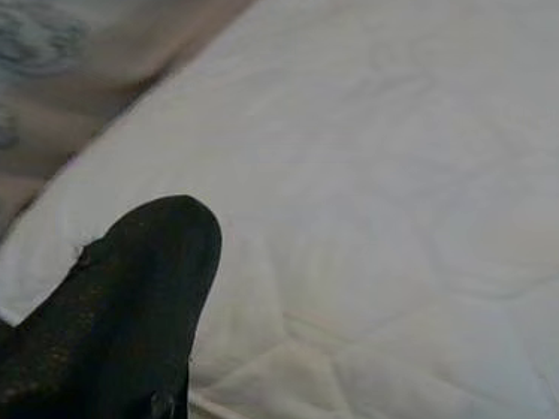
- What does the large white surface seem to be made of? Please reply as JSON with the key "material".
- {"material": "fabric"}
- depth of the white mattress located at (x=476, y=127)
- Around 446mm.
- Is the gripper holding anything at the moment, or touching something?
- Nothing is clearly held, and it's hard to tell whether the dark finger is touching the white surface beneath it.
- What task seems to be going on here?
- Possibly handling bedding
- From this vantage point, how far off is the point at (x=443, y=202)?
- Around 405mm.
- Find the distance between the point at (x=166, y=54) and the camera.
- Around 730mm.
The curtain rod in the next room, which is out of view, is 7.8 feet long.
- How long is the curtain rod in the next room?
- The curtain rod in the next room is 7.8 feet long.
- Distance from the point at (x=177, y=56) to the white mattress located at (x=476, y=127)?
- Around 411mm.
